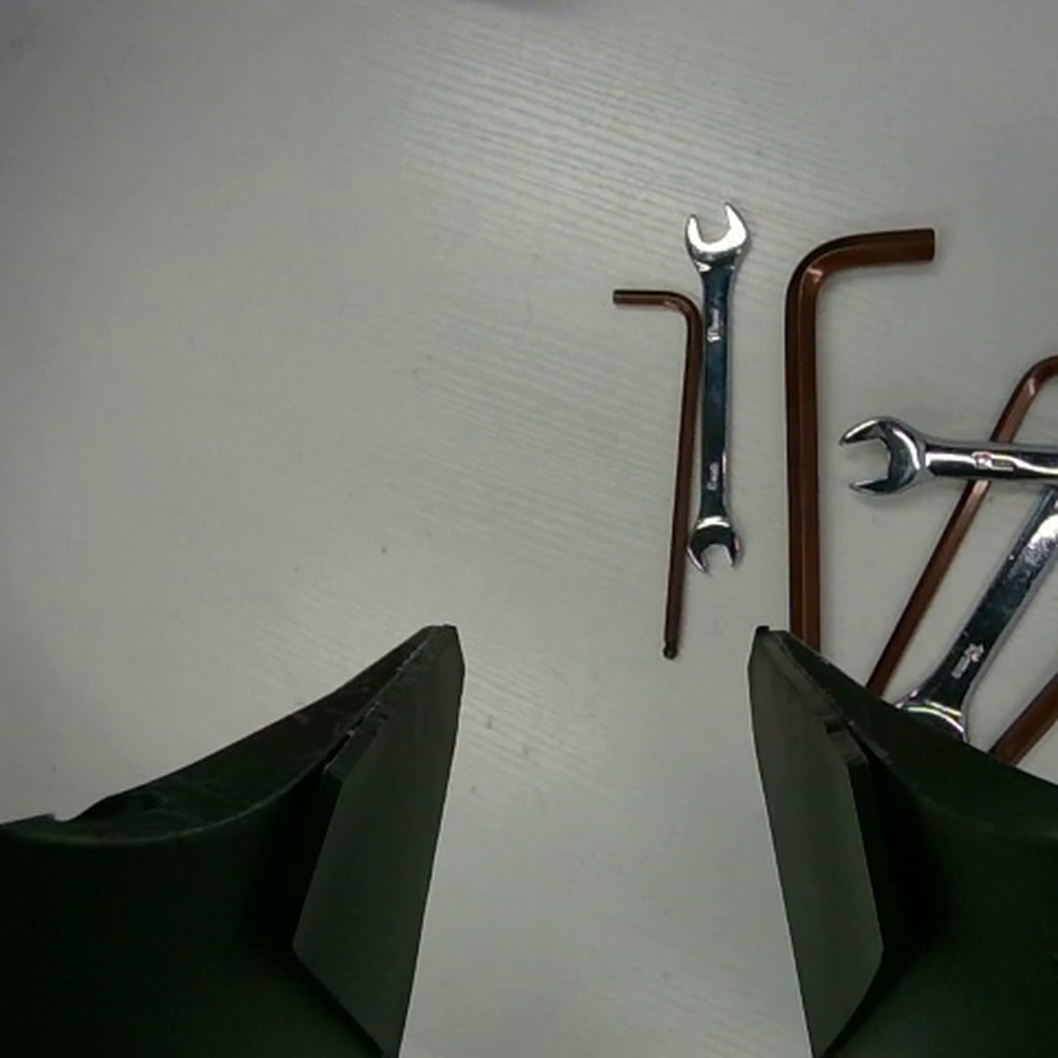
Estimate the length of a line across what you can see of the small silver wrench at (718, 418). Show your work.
Physical size: about 10.3 cm
Edge pixels: (718, 236), (718, 547)
Size in pixels = 547 - 236 = 311 px
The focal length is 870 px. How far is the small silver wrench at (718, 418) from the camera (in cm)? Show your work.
Distance from the camera = focal length * physical size / size in pixels = 870 * 10.3 / 311 = 28.8 cm
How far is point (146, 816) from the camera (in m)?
0.069
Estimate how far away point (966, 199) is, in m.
0.269
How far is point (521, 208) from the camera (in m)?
0.306
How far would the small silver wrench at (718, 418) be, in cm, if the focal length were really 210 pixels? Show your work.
Distance from the camera = focal length * physical size / size in pixels = 210 * 10.3 / 311 = 7.0 cm
